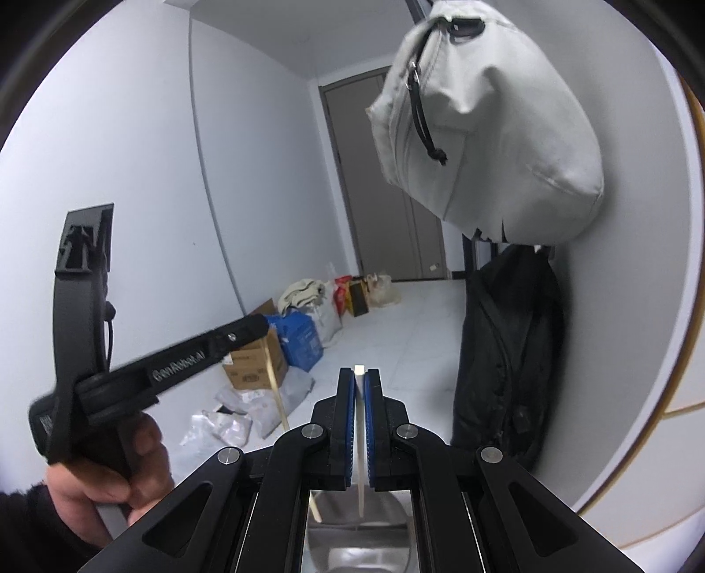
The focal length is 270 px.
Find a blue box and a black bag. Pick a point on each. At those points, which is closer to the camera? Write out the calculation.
Blue box: pixel (299, 341), depth ≈ 137.7 cm
Black bag: pixel (512, 327), depth ≈ 28.6 cm
Depths: 28.6 < 137.7
Closer to the camera: black bag
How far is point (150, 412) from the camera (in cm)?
79.2
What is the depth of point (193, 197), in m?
1.035
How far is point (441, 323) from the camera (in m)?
1.648
